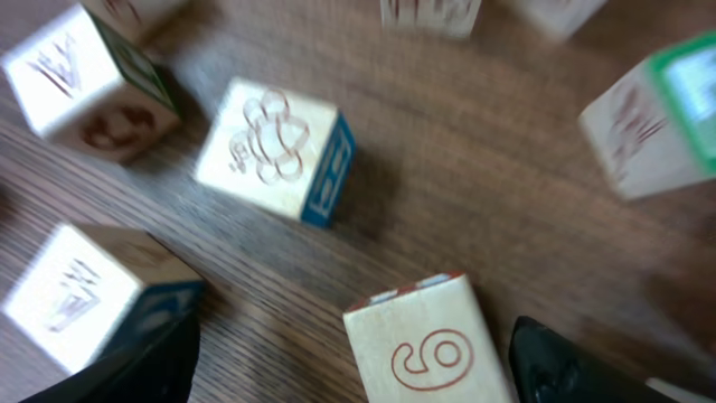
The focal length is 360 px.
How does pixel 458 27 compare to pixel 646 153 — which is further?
pixel 458 27

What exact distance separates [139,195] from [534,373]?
133 millimetres

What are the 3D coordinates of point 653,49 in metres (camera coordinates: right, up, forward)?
(0.095, 0.048, 0.114)

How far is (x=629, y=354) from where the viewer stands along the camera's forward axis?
101 mm

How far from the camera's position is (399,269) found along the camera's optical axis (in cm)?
11.4

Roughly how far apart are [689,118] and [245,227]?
122 mm

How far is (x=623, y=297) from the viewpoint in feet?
0.341

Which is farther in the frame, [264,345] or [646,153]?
[264,345]

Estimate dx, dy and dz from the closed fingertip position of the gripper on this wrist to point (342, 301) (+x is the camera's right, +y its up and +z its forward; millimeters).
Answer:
(-4, 3, 20)

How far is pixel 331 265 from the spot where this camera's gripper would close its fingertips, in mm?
27

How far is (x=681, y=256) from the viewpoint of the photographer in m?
0.104

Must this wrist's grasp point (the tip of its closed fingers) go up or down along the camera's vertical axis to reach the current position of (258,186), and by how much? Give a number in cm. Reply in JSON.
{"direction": "up", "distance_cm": 3.8}

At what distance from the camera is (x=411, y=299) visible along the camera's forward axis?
0.085 m

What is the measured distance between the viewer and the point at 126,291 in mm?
93

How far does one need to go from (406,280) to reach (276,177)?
0.052m

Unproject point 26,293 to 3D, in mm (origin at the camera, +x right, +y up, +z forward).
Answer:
(-89, -25, 98)

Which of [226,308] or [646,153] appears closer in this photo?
[646,153]

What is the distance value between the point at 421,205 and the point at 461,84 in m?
0.043

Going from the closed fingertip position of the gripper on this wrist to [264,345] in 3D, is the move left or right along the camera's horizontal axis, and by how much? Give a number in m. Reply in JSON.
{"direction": "left", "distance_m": 0.029}

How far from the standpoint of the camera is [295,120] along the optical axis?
0.309 ft

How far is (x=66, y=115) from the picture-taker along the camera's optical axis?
106mm

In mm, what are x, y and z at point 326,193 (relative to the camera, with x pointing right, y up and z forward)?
(-8, 2, 105)

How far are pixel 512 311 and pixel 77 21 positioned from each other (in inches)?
6.22

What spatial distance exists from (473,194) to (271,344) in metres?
0.080

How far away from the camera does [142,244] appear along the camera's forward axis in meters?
0.114
